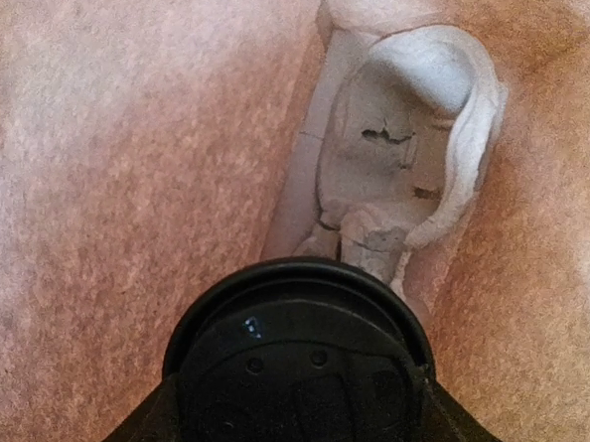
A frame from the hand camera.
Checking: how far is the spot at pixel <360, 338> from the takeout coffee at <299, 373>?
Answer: Roughly 16 millimeters.
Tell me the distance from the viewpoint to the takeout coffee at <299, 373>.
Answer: Roughly 74 millimeters.
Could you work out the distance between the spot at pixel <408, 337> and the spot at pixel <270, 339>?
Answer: Roughly 40 millimeters.
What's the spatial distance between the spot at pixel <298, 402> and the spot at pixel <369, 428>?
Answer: Roughly 19 millimeters.
